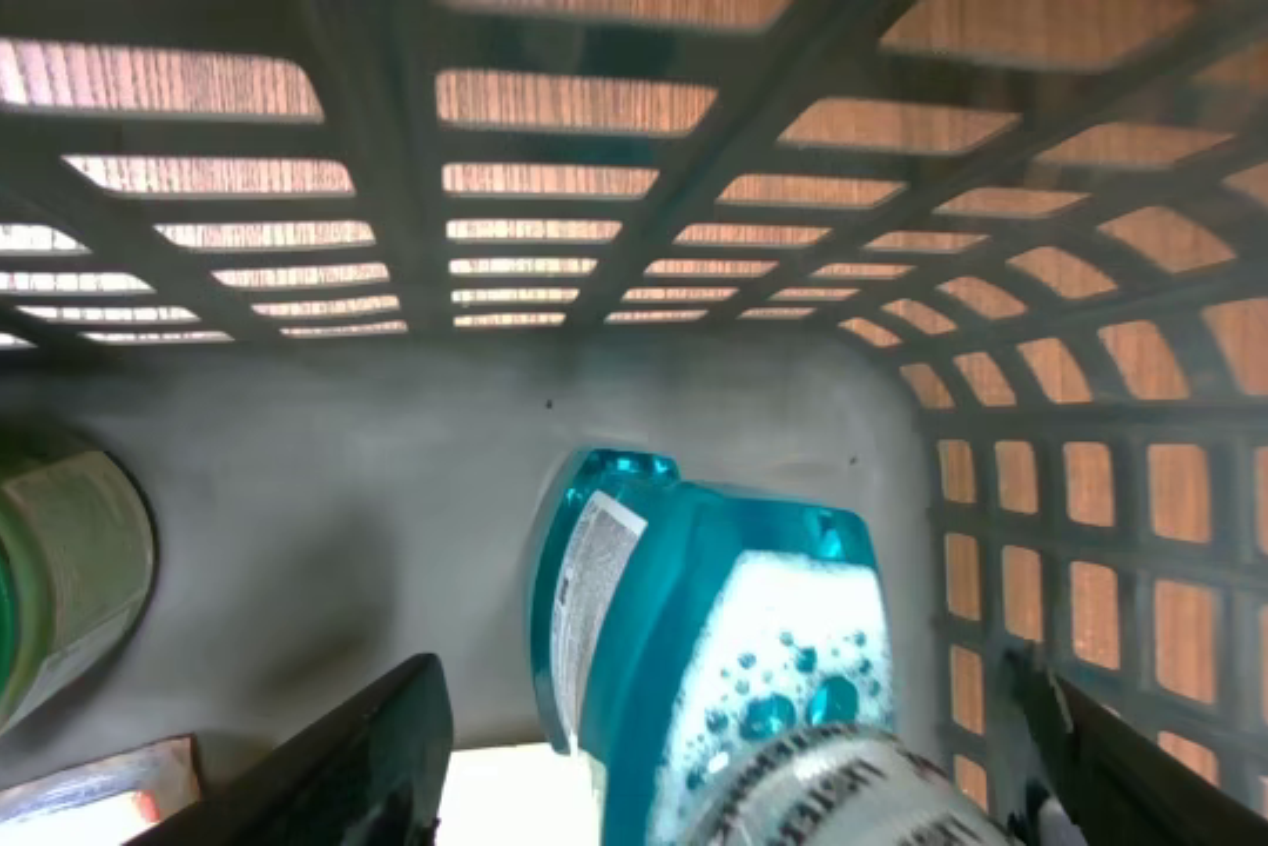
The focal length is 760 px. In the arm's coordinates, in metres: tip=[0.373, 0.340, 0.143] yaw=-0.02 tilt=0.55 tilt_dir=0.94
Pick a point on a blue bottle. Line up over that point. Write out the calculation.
Blue bottle: pixel (747, 586)
Spot straight below the gripper: (716, 694)
Error right in the image ~ 0.004 m
Error up in the image ~ 0.013 m
Image right, in the arm's axes = (cos(yaw), sin(yaw)) = (cos(-0.02), sin(-0.02)) = (1.000, -0.020)
Image up, in the arm's axes = (-sin(yaw), cos(yaw)) = (0.020, 1.000)
Move = error right * image right + error up * image up = 0.004 * (1.000, -0.020) + 0.013 * (0.020, 1.000) = (0.004, 0.013) m
Goal = tip + move = (0.373, 0.340) + (0.004, 0.013) = (0.377, 0.353) m
Distance to move = sqrt(0.004**2 + 0.013**2) = 0.014 m
Lined up already (within 0.02 m)? 0.014 < 0.02, so yes
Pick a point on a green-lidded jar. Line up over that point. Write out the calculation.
Green-lidded jar: pixel (62, 536)
Spot straight below the gripper: (716, 694)
Error right in the image ~ -0.099 m
Error up in the image ~ 0.011 m
Image right, in the arm's axes = (cos(yaw), sin(yaw)) = (cos(-0.02), sin(-0.02)) = (1.000, -0.020)
Image up, in the arm's axes = (-sin(yaw), cos(yaw)) = (0.020, 1.000)
Move = error right * image right + error up * image up = -0.099 * (1.000, -0.020) + 0.011 * (0.020, 1.000) = (-0.099, 0.013) m
Goal = tip + move = (0.373, 0.340) + (-0.099, 0.013) = (0.274, 0.353) m
Distance to move = sqrt((-0.099)**2 + 0.013**2) = 0.100 m
Lined up already (within 0.02 m)? 0.100 >= 0.02, so no
